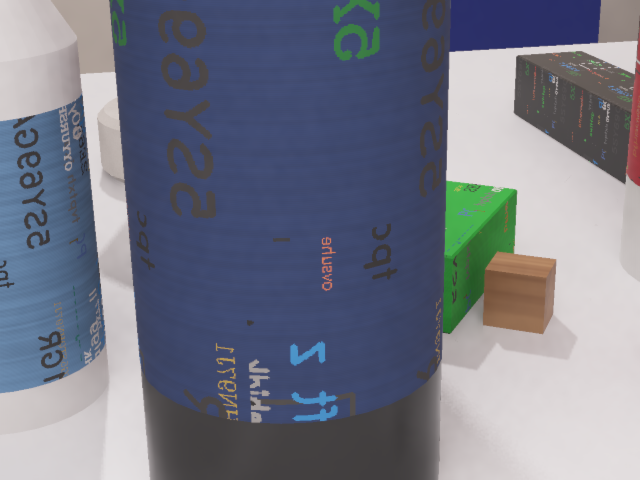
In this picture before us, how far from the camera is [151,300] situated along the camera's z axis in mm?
293

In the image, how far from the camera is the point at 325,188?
0.265m

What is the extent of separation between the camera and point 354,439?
0.959ft

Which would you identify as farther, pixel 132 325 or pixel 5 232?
pixel 132 325

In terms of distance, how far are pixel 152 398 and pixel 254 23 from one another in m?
0.114

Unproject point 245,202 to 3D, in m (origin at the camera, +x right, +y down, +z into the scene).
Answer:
(-0.018, -0.009, 0.265)

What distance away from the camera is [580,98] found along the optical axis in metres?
0.627

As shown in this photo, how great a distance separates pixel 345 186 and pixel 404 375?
0.194 feet

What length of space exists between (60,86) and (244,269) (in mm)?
106

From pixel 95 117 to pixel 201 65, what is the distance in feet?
1.624

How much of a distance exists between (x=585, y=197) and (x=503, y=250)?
111mm

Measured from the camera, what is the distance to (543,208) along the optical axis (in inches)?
21.81

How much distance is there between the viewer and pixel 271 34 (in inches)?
9.85

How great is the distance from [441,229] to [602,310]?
0.166 metres

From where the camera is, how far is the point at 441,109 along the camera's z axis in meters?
0.284

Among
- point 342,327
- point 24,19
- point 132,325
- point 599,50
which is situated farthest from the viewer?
point 599,50

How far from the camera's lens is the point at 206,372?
0.287 m

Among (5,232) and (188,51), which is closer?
(188,51)

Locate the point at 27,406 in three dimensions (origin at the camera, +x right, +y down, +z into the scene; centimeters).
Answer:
(-9.4, 5.4, 36.0)

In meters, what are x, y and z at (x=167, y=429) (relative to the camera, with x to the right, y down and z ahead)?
(-0.042, 0.052, 0.305)

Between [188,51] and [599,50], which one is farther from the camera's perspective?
[599,50]

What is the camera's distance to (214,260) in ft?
0.897

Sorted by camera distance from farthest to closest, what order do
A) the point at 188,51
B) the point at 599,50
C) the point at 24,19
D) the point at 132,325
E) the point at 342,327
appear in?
the point at 599,50 > the point at 132,325 > the point at 24,19 > the point at 342,327 > the point at 188,51
